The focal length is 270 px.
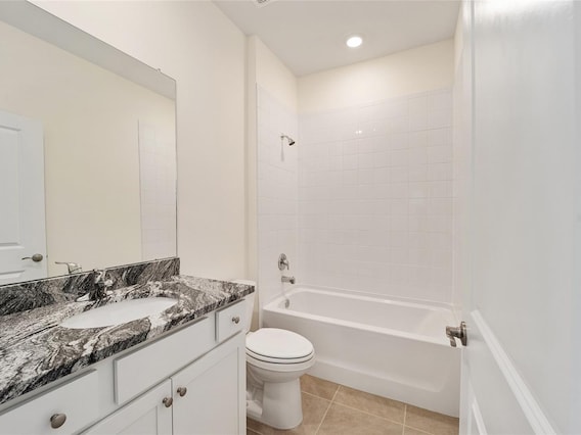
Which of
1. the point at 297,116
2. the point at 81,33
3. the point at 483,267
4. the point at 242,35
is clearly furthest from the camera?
the point at 297,116

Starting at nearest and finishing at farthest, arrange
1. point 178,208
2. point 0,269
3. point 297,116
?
point 0,269 < point 178,208 < point 297,116

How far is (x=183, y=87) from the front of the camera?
1627 millimetres

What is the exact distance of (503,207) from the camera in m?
0.49

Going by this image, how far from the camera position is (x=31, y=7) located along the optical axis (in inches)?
38.7

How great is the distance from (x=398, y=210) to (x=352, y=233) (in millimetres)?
475

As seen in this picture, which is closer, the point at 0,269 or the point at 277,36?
the point at 0,269

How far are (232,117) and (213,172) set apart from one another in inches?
19.8

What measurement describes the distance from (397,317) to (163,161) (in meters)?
2.24

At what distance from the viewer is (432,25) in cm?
208

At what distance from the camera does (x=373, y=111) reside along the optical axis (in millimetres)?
2556

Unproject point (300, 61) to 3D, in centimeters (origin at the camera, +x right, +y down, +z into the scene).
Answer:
(9, -149, 257)

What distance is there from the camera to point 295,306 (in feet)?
8.61

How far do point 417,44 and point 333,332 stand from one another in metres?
2.48

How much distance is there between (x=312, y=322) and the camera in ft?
6.82

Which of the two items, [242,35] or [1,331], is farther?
[242,35]

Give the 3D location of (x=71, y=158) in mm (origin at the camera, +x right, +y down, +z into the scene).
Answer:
(-916, -245, 1106)

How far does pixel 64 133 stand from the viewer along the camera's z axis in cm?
109

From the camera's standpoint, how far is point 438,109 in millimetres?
2308

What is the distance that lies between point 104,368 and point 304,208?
2317 mm

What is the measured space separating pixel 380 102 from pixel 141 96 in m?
2.02

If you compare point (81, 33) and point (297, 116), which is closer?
point (81, 33)

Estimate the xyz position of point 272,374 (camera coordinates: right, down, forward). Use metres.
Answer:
(-0.10, 0.90, 1.54)
